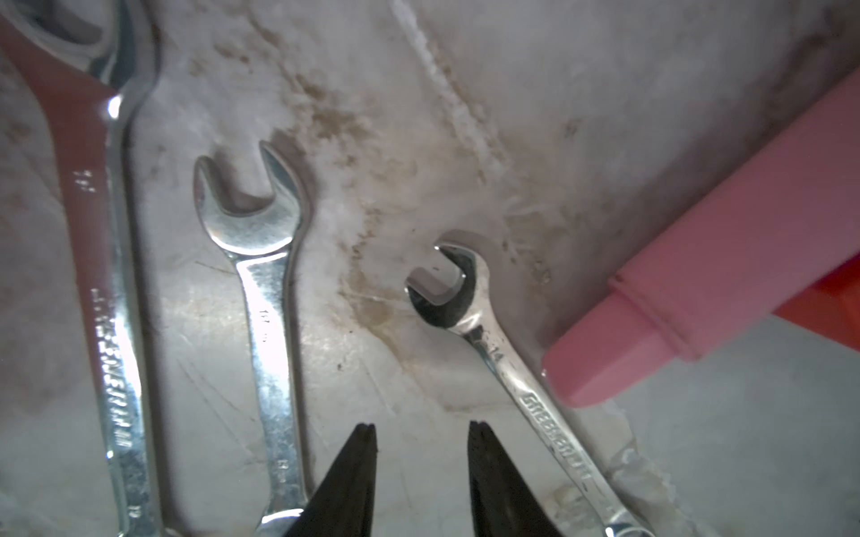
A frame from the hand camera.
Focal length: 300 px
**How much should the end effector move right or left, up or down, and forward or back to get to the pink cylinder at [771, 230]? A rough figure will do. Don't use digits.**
nine centimetres to the right; six centimetres up; one centimetre forward

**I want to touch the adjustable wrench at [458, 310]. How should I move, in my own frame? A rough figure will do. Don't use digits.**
one centimetre to the right; two centimetres up; three centimetres forward

